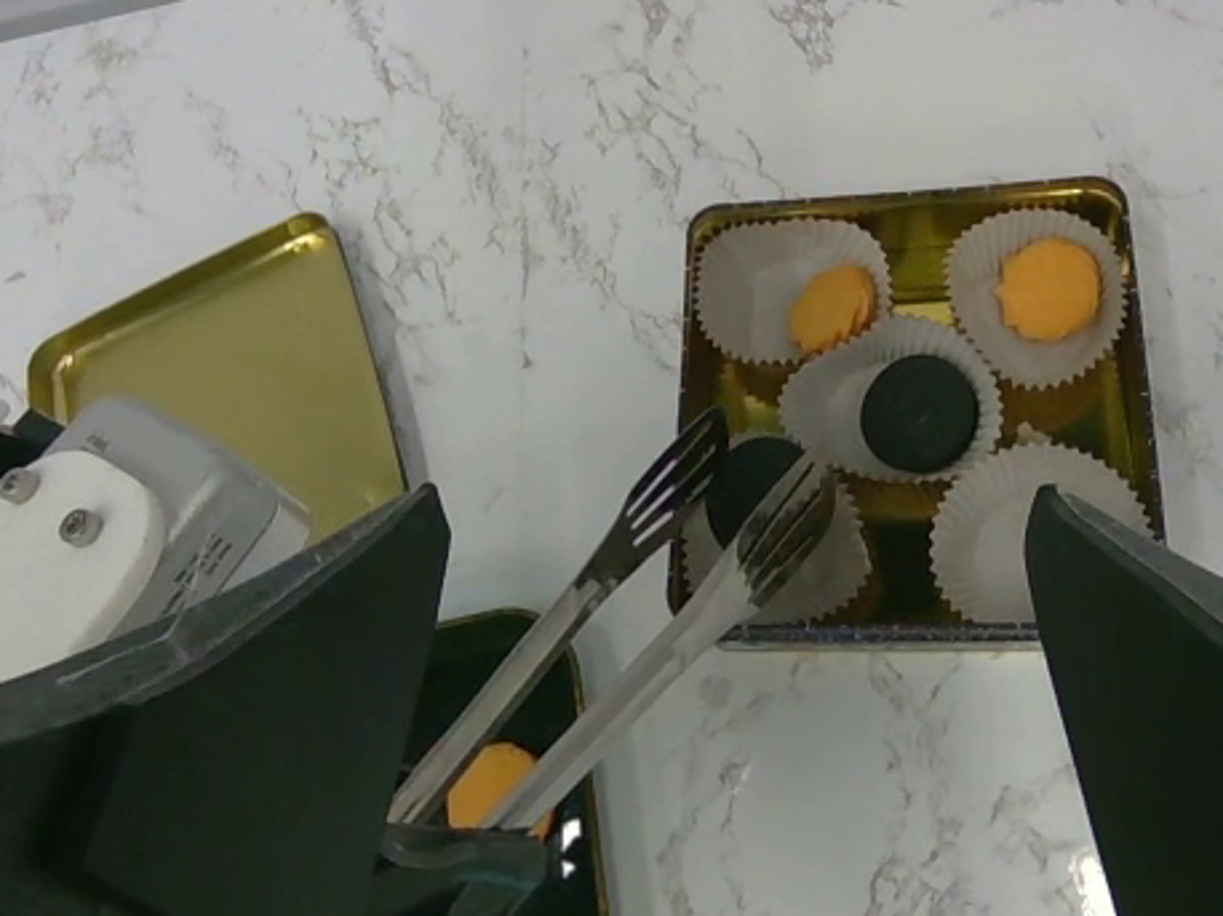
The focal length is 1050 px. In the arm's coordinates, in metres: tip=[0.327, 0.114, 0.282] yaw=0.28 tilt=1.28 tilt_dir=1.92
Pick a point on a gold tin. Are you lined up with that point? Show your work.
Gold tin: pixel (1101, 412)
Going straight down, the gripper lands at: (895, 708)
Gap right in the picture ≈ 0.085 m
Gap up in the picture ≈ 0.101 m
Picture right, in the arm's axes = (cos(yaw), sin(yaw)) = (cos(0.28), sin(0.28)) = (0.961, 0.276)
Picture up, in the arm's axes = (-sin(yaw), cos(yaw)) = (-0.276, 0.961)
Move = gap right × picture right + gap up × picture up = 0.085 × (0.961, 0.276) + 0.101 × (-0.276, 0.961) = (0.054, 0.121) m
Target = tip + move = (0.327, 0.114) + (0.054, 0.121) = (0.381, 0.235) m
Length of the move = √(0.054² + 0.121²) = 0.133 m
Lined up (within 0.02 m)? 0.133 ≥ 0.02, so no
